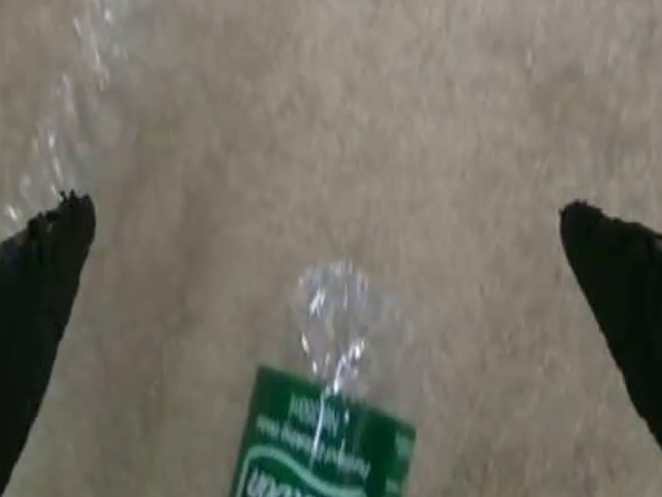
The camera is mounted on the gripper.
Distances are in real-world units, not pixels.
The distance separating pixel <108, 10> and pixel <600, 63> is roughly 26.6cm.
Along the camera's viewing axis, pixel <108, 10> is 31.9cm out.
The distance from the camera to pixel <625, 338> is 11.0cm.
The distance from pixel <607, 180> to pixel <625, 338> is 19.9cm.
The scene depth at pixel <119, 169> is 29.6cm.
